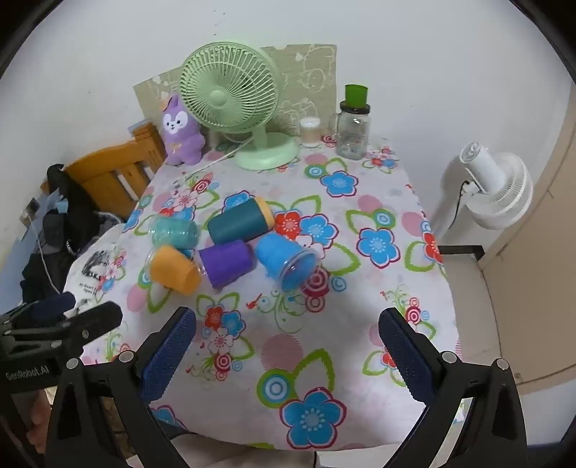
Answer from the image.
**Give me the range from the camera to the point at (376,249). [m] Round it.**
About 0.36 m.

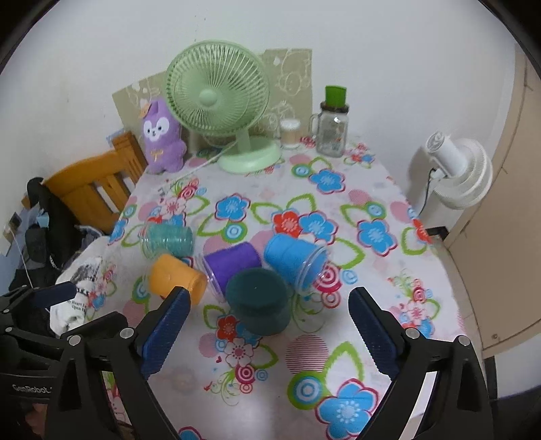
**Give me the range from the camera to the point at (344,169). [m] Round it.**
About 0.48 m.

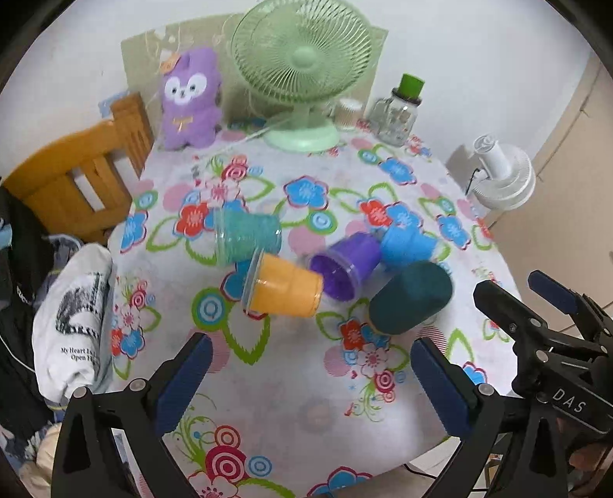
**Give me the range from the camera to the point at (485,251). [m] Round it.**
About 0.39 m.

